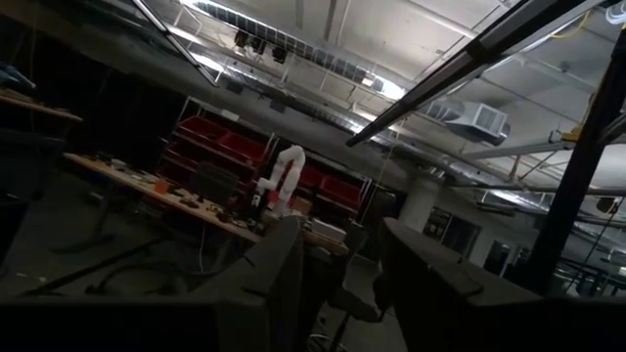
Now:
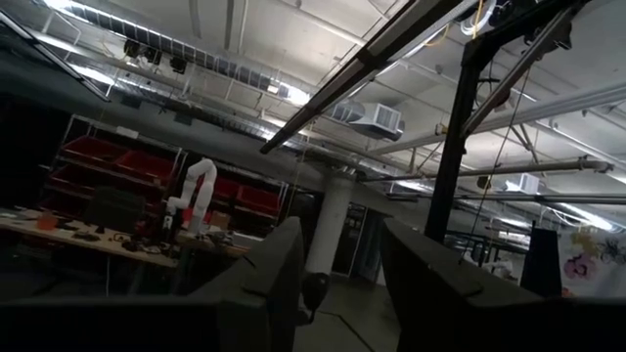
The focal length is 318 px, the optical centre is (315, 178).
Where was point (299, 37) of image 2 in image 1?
[401, 28]
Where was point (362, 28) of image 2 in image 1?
[473, 19]
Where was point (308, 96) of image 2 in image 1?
[403, 91]
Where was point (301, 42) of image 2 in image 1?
[402, 34]
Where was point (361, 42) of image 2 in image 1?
[471, 34]
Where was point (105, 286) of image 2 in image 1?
[199, 249]
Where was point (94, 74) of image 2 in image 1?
[208, 62]
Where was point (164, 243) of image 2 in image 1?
[251, 220]
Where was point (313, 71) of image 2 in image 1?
[411, 65]
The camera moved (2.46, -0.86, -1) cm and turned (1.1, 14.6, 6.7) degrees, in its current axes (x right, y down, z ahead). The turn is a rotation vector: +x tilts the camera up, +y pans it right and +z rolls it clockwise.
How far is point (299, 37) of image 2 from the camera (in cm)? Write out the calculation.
Same point in image 1: (401, 28)
Lens distortion: small
Corrected for the turn = (401, 28) rotated by (-1.1, -14.6, -6.7) degrees = (301, 35)
Parallax in x = 301 - 299 = 2 px, too small to triangulate
Depth ≈ 319.5 cm
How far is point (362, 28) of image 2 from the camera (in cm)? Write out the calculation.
Same point in image 1: (473, 19)
Lens distortion: small
Corrected for the turn = (473, 19) rotated by (-1.1, -14.6, -6.7) degrees = (364, 27)
Parallax in x = 364 - 362 = 2 px, too small to triangulate
Depth ≈ 274.5 cm
